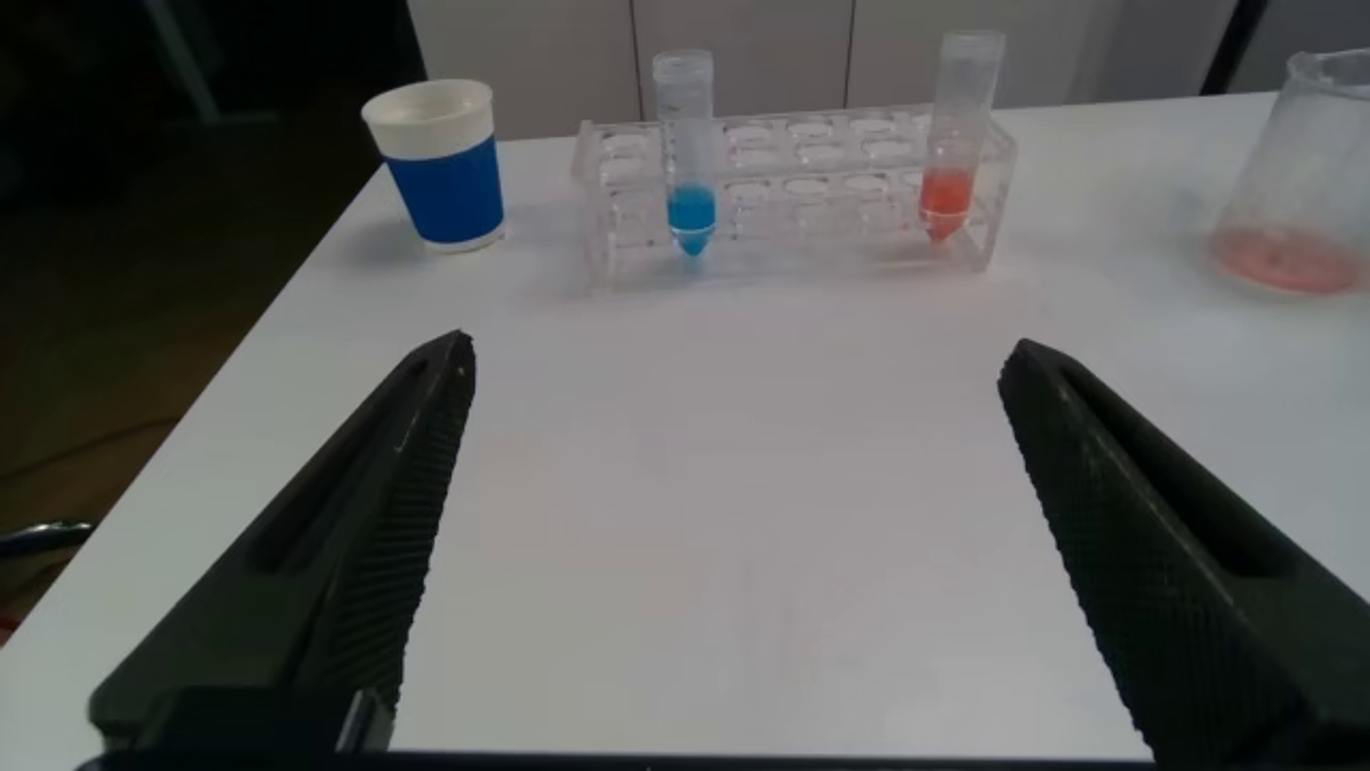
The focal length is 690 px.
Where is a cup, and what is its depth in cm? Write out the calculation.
Position in the image: (450, 204)
Edge pixels: (424, 81), (441, 252)
Apparent size = sqrt((441 - 424)^2 + (252 - 81)^2) = 172 px
Real size: about 10.9 cm
Distance from the camera = focal length * real size / apparent size = 690 * 10.9 / 172 = 43.7 cm
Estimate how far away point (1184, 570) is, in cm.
7.4
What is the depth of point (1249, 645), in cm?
6.6
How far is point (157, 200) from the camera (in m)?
2.44
